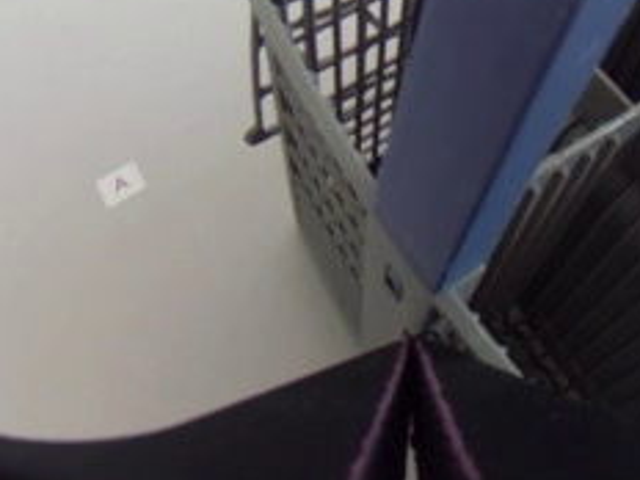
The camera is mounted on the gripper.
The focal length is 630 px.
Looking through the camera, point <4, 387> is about 21.0 cm away.
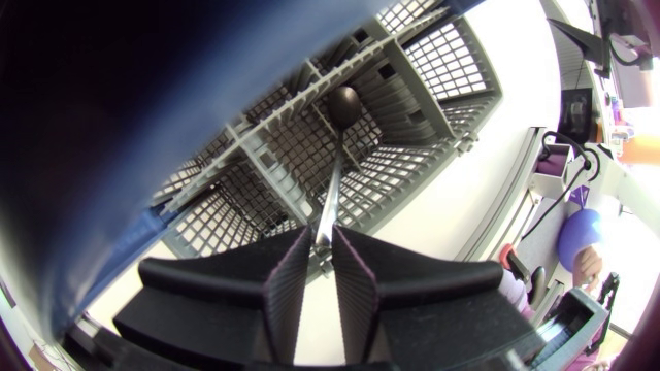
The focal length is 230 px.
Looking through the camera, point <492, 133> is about 26.2 cm away.
